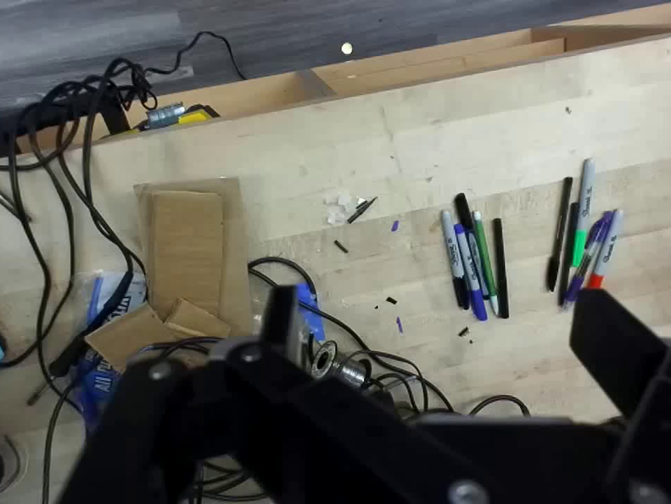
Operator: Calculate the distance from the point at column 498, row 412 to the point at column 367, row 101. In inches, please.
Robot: 18.7
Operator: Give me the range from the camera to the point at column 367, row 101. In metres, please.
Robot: 0.535
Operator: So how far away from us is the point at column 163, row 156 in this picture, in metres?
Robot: 0.529
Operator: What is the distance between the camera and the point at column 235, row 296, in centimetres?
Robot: 57.5
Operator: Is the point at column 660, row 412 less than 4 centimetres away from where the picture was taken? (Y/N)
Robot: N
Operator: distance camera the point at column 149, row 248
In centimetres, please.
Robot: 52.9
